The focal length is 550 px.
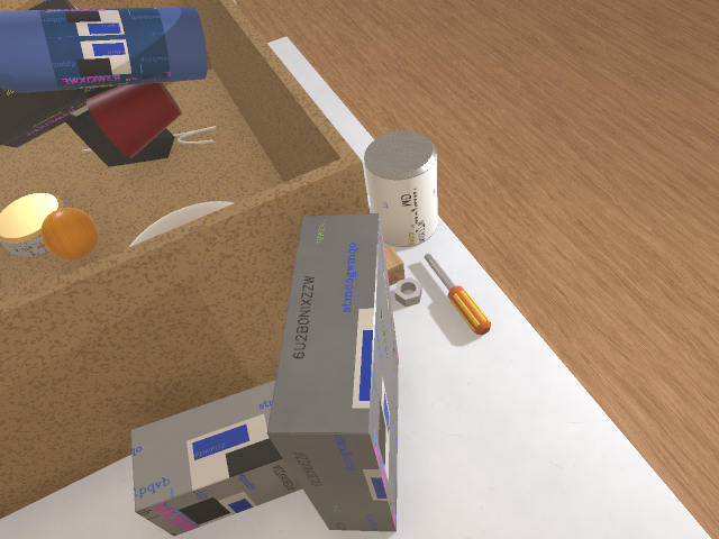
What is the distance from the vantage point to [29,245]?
65.9 centimetres

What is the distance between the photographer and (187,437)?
428 mm

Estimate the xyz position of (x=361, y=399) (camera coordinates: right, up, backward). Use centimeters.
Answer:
(0.1, -6.9, -29.2)

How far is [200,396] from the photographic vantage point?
1.618 feet

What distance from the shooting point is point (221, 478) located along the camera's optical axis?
405 mm

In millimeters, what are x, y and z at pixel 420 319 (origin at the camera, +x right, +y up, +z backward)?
(62, -51, -559)

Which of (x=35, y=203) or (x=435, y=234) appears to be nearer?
(x=435, y=234)

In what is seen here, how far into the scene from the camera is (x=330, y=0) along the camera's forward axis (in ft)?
8.44

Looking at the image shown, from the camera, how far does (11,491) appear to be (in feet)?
1.52

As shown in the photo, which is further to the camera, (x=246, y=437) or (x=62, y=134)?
(x=62, y=134)

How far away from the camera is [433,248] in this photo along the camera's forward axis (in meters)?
0.61

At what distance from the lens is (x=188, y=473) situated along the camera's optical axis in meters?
0.41

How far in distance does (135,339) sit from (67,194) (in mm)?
439

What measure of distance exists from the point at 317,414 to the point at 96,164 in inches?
25.42

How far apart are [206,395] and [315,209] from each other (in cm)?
21.4

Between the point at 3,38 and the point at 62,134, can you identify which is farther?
the point at 62,134

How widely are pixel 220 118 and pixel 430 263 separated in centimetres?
42.3
